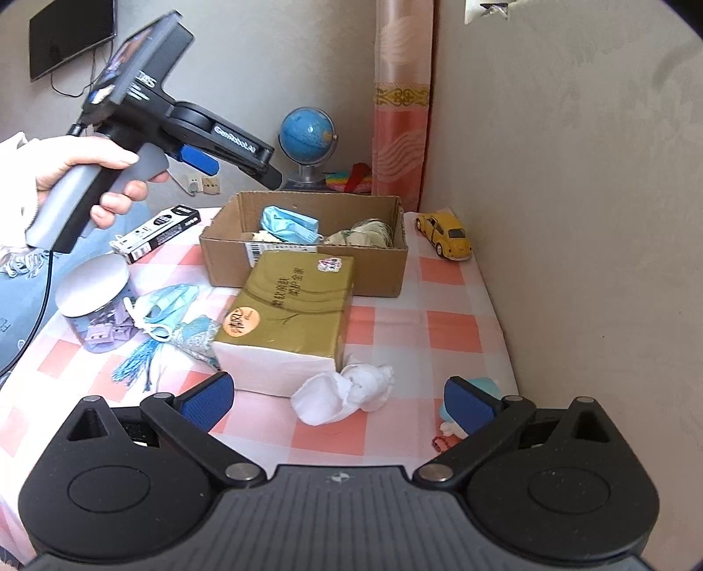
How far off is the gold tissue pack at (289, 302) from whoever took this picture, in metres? I'd estimate 0.264 metres.
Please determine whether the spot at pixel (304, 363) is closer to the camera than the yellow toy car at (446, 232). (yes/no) yes
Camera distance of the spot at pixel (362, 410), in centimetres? Around 25.2 centimetres.
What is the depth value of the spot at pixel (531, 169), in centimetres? Roughly 26.9 centimetres.
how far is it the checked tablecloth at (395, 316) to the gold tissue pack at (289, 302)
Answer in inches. Close to 5.0 inches.
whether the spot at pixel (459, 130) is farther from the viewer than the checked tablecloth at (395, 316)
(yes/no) yes
